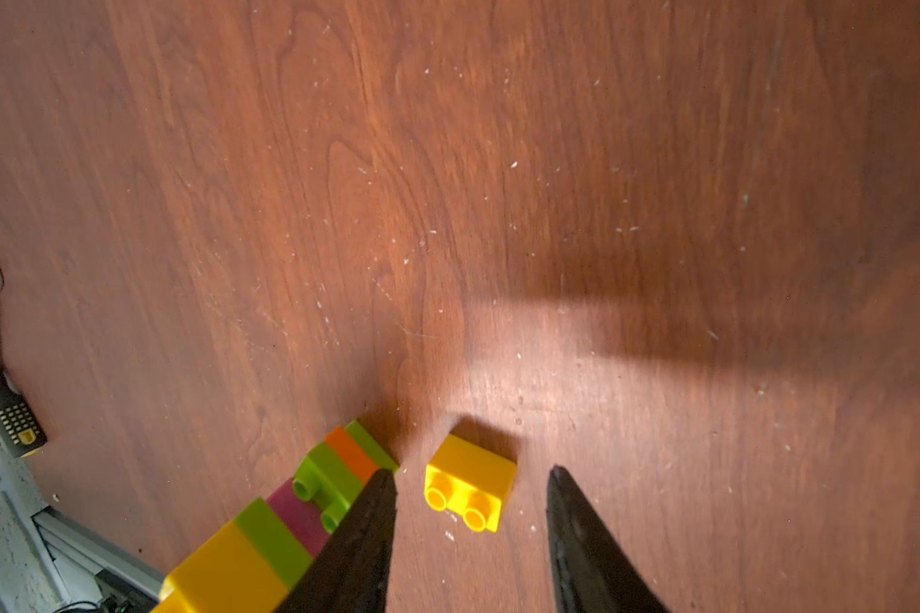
- Would the toy blocks have to move rightward in the picture to reach its centre?
- Yes
- If a reach ended at the loose yellow lego brick at (470,491) instead of the toy blocks, which way must the arm go to fix it, right or left?
- Left
